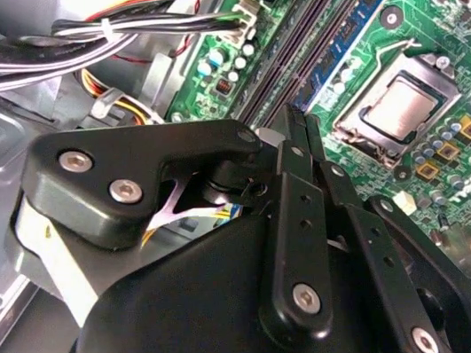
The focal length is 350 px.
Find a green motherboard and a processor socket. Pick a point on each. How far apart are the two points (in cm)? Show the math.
Green motherboard: at (469, 175), depth ≈ 23.7 cm
Processor socket: at (398, 105), depth ≈ 20.5 cm
Offset across the image ≈ 7.4 cm
Depth offset = 23.7 − 20.5 = 3.2 cm
Total distance = √(offset across the image² + depth offset²) = √(7.4² + 3.2²) = 8.1 cm
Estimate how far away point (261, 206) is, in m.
0.105
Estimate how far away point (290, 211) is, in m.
0.087
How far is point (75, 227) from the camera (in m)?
0.071
